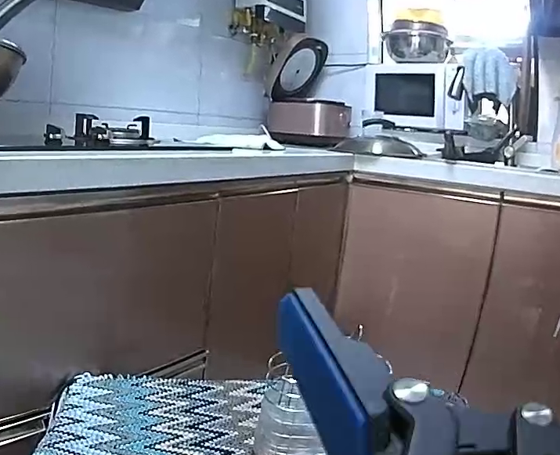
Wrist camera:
the holder located at (287,433) depth value (meters): 0.53
farther from viewpoint the spot at pixel (466,19) vs the spot at pixel (94,83): spot at pixel (466,19)
camera depth of the spot at pixel (404,310) (meters): 1.35
closer to camera (the spot at pixel (276,441) vs the spot at pixel (130,402)): spot at pixel (276,441)
d(the spot at pixel (56,79), the spot at pixel (404,310)) (meters): 1.16
